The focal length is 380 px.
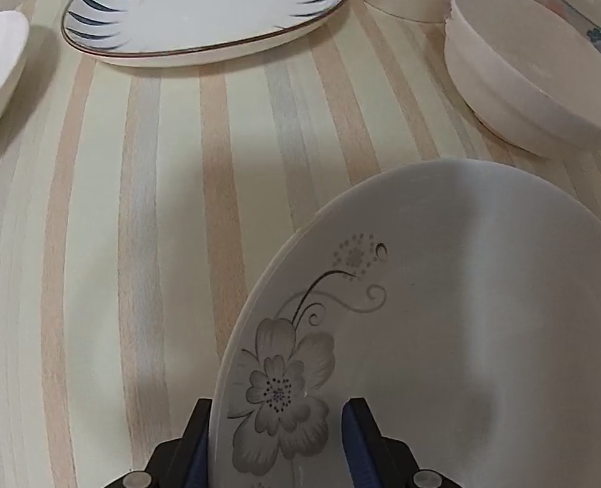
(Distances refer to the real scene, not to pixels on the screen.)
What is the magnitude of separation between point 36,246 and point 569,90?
0.29m

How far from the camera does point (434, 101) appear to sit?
0.16 metres

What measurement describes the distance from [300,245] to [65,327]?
3.37 inches

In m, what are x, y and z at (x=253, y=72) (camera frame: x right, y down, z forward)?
(-0.020, -0.077, 0.158)

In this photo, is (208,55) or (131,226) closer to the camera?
(131,226)

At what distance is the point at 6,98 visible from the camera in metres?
0.15

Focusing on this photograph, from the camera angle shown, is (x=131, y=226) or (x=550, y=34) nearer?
(x=131, y=226)

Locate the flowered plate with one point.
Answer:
[451,357]

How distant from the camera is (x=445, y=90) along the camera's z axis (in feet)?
0.54

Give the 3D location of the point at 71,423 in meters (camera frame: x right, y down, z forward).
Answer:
(-0.076, 0.056, 0.098)

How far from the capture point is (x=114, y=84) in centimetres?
15.3

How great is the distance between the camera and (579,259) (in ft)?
0.42

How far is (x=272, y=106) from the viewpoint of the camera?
15.0 cm

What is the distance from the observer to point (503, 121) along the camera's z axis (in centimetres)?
15.8

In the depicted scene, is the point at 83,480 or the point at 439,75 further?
the point at 439,75

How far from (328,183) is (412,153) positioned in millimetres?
39

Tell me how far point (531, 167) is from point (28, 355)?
8.80 inches

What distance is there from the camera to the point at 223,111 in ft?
0.48
